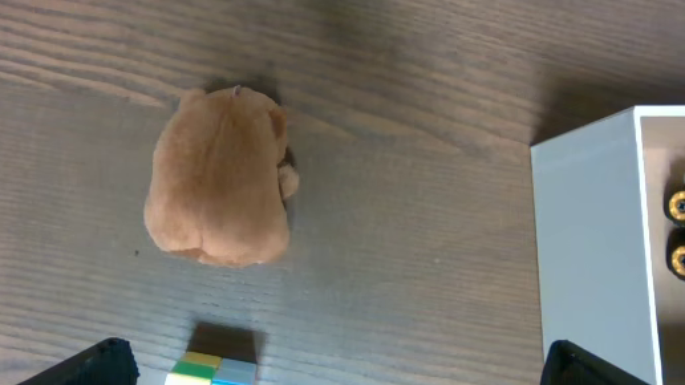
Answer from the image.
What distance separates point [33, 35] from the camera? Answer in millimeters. Around 300 millimeters
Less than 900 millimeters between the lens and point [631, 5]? Yes
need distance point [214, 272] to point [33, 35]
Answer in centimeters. Around 21.0 centimeters
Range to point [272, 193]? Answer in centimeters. Around 24.4 centimeters
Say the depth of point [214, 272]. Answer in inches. Around 11.8 inches
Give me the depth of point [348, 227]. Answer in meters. Around 0.317 meters
